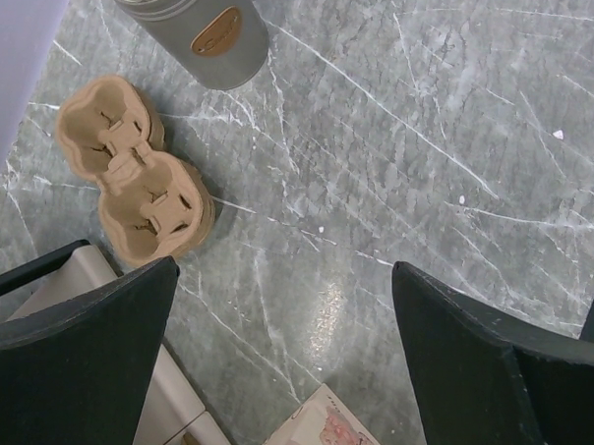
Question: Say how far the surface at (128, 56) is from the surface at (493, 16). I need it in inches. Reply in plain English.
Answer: As the crow flies, the surface at (128, 56) to the surface at (493, 16) is 17.0in.

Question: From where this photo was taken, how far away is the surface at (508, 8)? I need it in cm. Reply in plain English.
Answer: The distance between the lens and the surface at (508, 8) is 38.5cm.

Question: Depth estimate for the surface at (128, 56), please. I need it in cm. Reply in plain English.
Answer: The surface at (128, 56) has a depth from the camera of 49.4cm.

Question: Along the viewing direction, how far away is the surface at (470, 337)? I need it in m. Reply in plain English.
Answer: The distance from the camera to the surface at (470, 337) is 0.082m.

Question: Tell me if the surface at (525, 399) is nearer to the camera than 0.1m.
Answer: Yep

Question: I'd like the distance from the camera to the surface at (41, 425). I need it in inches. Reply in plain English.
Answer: The camera sees the surface at (41, 425) at a depth of 2.9in.

